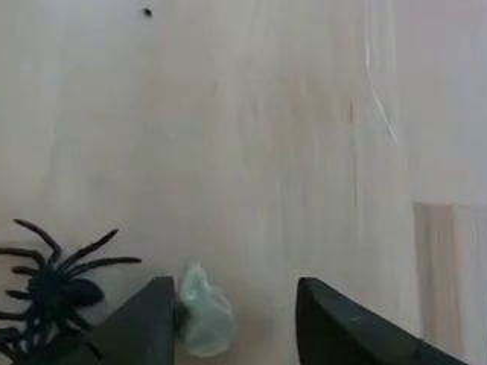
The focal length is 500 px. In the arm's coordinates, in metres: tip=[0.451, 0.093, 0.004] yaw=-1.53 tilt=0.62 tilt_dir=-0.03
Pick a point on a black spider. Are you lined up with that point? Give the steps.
Black spider: at (43, 300)
Spot straight below the gripper: (244, 306)
Error right in the picture ≈ -0.045 m
Error up in the picture ≈ 0.001 m
Picture right, in the arm's axes = (cos(yaw), sin(yaw)) = (cos(-1.53), sin(-1.53)) = (0.041, -0.999)
Picture up, in the arm's axes = (-sin(yaw), cos(yaw)) = (0.999, 0.041)
Move = error right * picture right + error up * picture up = -0.045 * (0.041, -0.999) + 0.001 * (0.999, 0.041) = (-0.001, 0.045) m
Goal = tip + move = (0.451, 0.093) + (-0.001, 0.045) = (0.450, 0.138) m
Distance to move = sqrt((-0.001)^2 + 0.045^2) = 0.045 m
Lined up (within 0.02 m)? 0.045 >= 0.02, so no
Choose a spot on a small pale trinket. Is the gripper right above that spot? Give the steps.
Small pale trinket: at (206, 314)
Spot straight below the gripper: (244, 306)
Error right in the picture ≈ -0.009 m
Error up in the picture ≈ -0.002 m
Picture right, in the arm's axes = (cos(yaw), sin(yaw)) = (cos(-1.53), sin(-1.53)) = (0.041, -0.999)
Picture up, in the arm's axes = (-sin(yaw), cos(yaw)) = (0.999, 0.041)
Move = error right * picture right + error up * picture up = -0.009 * (0.041, -0.999) + (-0.002) * (0.999, 0.041) = (-0.002, 0.009) m
Goal = tip + move = (0.451, 0.093) + (-0.002, 0.009) = (0.449, 0.102) m
Distance to move = sqrt((-0.002)^2 + 0.009^2) = 0.009 m
Lined up (within 0.02 m)? 0.009 < 0.02, so yes
